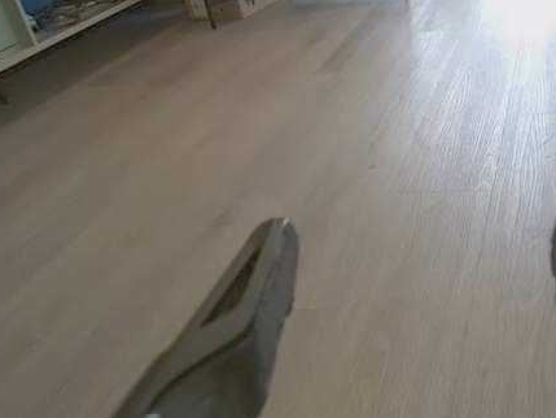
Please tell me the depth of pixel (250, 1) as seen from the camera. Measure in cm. 247.4
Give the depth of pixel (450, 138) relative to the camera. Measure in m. 1.250
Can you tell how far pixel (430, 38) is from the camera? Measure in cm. 179.4
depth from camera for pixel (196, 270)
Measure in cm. 109.0
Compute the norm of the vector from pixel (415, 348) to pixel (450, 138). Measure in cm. 56.8
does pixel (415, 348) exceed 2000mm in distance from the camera No
